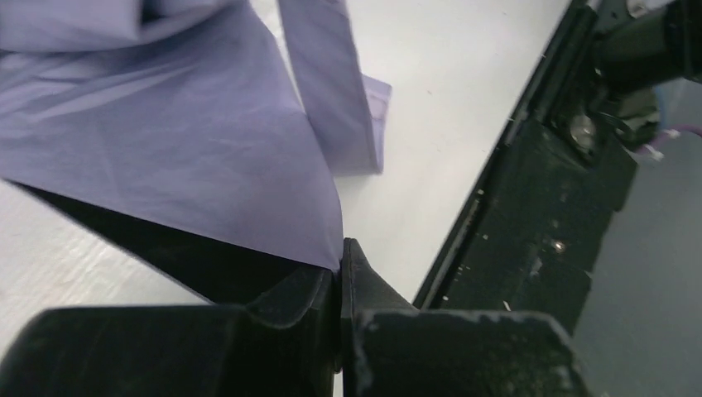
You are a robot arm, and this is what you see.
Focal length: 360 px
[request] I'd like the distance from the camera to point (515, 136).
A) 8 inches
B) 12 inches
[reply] B
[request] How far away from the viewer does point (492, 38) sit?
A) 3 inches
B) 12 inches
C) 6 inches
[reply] B
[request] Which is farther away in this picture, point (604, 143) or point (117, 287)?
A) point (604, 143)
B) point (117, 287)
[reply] A
